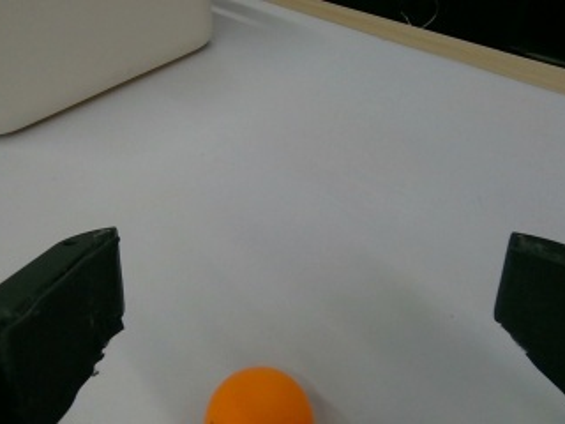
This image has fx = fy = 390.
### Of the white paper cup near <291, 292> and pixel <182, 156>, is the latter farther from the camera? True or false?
no white paper cup visible

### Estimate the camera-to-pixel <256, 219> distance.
~230mm

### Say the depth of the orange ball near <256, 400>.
~130mm

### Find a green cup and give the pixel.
not found

